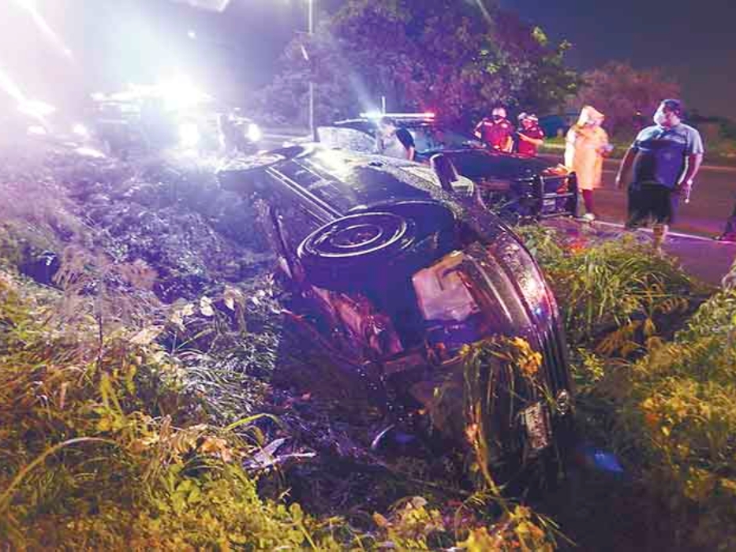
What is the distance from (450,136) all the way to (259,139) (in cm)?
687

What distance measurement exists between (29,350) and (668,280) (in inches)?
169

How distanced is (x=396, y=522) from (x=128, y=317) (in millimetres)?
2422

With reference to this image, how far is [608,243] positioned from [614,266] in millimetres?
376

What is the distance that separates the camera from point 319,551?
234 cm

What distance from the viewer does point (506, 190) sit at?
246 inches

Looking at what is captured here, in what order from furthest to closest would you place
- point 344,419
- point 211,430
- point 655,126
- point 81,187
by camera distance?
point 81,187 → point 655,126 → point 344,419 → point 211,430

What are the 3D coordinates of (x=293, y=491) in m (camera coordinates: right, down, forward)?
(-0.38, 1.12, 2.96)

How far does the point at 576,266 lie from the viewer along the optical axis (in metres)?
4.32

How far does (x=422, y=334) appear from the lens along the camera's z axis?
9.40ft

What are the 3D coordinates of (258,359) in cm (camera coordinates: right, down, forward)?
(-77, 59, 403)

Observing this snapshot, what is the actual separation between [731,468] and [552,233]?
2754 mm

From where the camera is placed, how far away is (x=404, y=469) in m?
3.13

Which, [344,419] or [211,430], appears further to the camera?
[344,419]

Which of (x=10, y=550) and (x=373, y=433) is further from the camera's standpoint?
(x=373, y=433)

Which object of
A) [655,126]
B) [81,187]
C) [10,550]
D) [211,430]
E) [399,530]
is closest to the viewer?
[10,550]

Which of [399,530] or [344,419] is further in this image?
[344,419]

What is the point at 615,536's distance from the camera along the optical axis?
2.84 m

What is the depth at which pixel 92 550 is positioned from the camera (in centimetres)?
210

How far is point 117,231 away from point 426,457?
4381 mm

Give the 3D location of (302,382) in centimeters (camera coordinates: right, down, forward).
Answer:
(-45, 73, 389)

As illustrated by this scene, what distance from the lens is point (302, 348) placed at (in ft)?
13.9

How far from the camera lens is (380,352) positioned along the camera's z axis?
308cm
